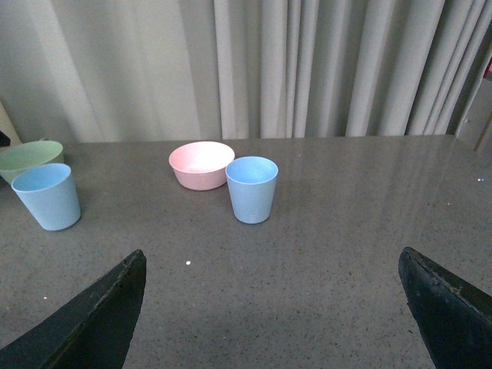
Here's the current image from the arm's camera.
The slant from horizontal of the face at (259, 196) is 81°.
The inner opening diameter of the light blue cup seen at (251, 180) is 3 in.
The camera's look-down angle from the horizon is 33°.
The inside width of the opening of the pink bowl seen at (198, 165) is 4 in.
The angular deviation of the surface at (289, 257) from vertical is 90°.
